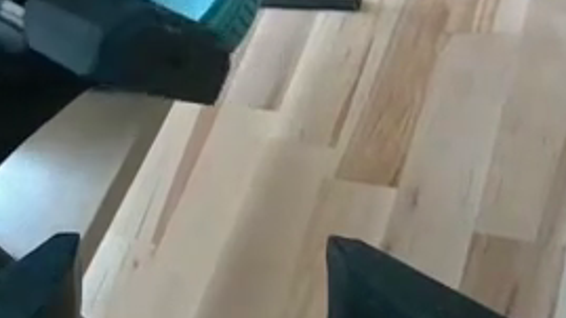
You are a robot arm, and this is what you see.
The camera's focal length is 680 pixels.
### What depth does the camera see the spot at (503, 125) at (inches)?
16.7

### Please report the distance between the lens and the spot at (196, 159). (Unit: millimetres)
475

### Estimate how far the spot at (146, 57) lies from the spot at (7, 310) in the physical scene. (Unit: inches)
5.2

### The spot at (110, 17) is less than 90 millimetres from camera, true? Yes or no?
No.

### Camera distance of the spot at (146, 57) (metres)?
0.195

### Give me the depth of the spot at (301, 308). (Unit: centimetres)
39.5

